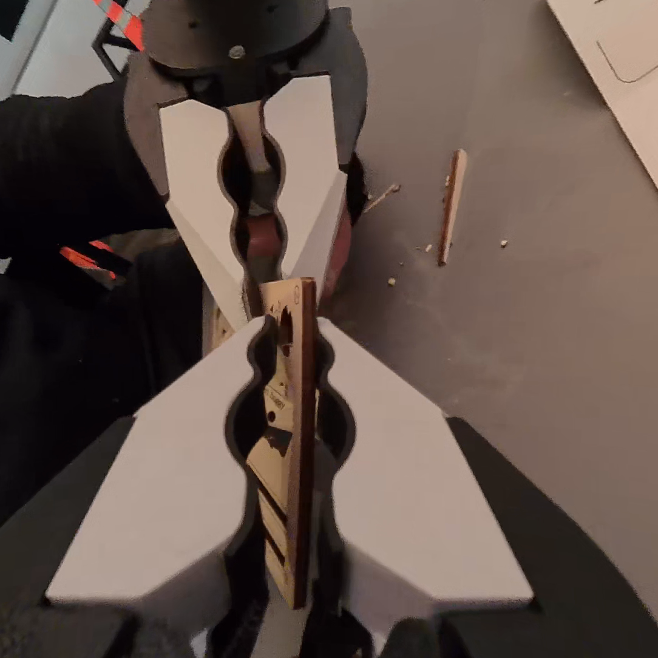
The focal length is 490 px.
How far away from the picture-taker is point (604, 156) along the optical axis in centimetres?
18.4

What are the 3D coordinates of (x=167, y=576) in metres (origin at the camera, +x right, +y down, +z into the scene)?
(-0.022, 0.033, 0.061)

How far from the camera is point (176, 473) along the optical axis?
7.8 centimetres

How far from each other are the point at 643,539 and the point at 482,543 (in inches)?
3.37

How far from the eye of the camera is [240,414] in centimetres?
9.6

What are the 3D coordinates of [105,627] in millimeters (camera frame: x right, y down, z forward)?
(-27, 37, 55)

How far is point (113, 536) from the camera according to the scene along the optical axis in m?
0.066

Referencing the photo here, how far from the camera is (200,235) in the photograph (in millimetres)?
165

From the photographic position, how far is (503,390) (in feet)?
0.564

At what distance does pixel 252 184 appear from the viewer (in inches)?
8.63

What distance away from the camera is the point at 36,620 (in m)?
0.055

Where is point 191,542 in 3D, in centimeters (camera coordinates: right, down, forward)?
(-2.0, 3.1, 6.6)

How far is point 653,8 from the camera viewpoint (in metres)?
0.178

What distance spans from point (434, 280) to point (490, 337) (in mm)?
41
